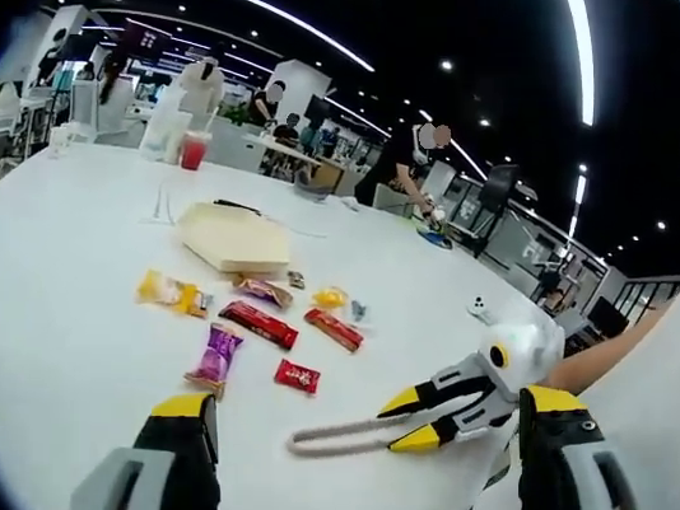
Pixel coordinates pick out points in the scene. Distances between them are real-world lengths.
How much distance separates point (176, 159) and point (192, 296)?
68.7 cm

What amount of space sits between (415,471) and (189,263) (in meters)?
0.383

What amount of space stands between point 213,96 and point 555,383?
8.882 feet

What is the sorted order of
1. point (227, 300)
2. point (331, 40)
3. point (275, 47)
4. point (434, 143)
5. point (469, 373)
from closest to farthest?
point (469, 373)
point (227, 300)
point (434, 143)
point (331, 40)
point (275, 47)

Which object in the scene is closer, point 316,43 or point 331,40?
point 331,40

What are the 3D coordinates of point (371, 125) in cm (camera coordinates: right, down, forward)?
(65.5, -297.1, 559.7)

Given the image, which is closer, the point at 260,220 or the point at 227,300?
the point at 227,300

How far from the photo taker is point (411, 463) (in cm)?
19.9

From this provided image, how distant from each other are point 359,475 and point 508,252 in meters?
6.100

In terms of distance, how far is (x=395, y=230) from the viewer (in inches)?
48.54

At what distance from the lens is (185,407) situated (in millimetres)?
78

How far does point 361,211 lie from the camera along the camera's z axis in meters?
1.285

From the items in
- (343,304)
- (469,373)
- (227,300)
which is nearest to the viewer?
(469,373)

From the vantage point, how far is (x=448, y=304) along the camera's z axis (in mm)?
656

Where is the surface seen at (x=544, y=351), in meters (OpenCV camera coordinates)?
(0.184, 0.087, 0.180)

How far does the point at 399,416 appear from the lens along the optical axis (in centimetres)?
25.7

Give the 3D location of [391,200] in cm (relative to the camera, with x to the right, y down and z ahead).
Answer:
(33.0, -35.8, 169.8)

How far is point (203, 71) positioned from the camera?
1691 millimetres

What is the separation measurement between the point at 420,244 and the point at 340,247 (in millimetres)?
654

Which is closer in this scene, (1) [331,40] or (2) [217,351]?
(2) [217,351]

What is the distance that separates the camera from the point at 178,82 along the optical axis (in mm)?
1605

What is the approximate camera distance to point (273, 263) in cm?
40.0

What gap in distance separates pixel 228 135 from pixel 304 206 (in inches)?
39.54
